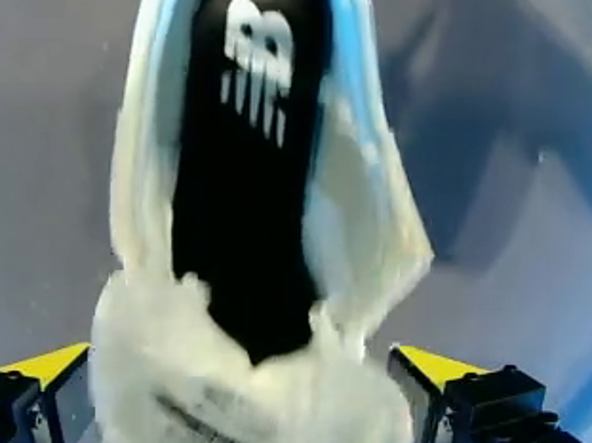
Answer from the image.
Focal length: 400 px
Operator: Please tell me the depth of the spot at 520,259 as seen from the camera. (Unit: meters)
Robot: Roughly 0.253 m from the viewpoint.
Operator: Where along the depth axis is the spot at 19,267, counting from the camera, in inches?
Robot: About 7.5 in from the camera.
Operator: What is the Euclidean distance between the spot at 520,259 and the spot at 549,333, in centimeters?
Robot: About 9.2 cm apart.
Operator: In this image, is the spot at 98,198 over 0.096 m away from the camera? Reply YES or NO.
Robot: YES.
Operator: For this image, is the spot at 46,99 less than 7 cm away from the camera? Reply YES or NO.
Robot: NO.
